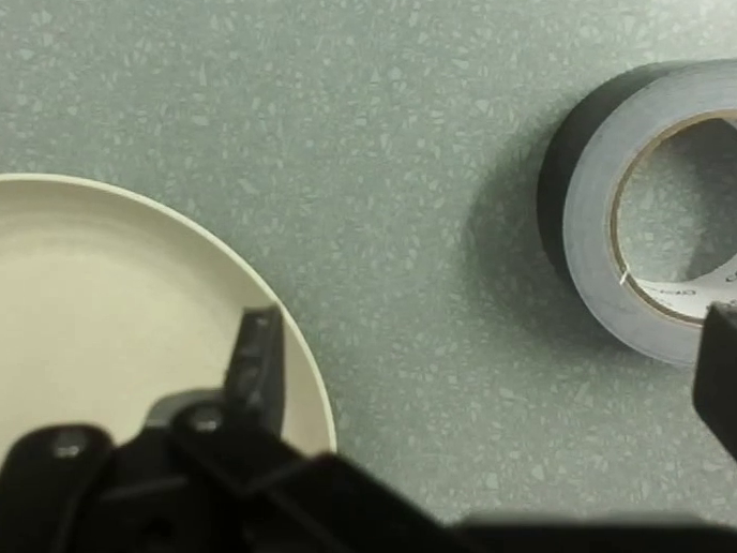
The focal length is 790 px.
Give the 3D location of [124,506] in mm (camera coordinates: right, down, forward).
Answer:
(-34, 32, 110)

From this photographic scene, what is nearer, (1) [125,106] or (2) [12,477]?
(2) [12,477]

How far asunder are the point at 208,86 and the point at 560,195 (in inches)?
6.13

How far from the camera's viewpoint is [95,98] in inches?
13.31

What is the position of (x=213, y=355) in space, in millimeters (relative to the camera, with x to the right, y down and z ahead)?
(-71, 36, 357)

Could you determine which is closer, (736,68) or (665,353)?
(736,68)

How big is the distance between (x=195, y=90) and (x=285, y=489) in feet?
0.90

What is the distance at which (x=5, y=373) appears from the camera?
0.36m

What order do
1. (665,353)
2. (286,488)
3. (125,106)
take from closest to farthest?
(286,488) < (665,353) < (125,106)

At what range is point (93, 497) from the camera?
0.331 feet

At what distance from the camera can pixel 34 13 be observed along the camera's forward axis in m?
0.33

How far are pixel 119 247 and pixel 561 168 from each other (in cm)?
19.3

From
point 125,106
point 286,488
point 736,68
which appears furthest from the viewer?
point 125,106

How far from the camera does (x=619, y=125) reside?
28.7 cm

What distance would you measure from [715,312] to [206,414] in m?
0.10

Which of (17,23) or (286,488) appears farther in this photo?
(17,23)

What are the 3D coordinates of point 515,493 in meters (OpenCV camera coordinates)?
(0.069, 0.102, 0.381)

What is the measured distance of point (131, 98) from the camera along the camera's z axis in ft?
1.11

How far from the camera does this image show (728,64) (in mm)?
281

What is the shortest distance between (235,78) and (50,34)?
0.270 ft

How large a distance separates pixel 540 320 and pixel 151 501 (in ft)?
0.89

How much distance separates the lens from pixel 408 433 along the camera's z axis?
375mm

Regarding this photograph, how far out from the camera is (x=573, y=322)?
360 millimetres
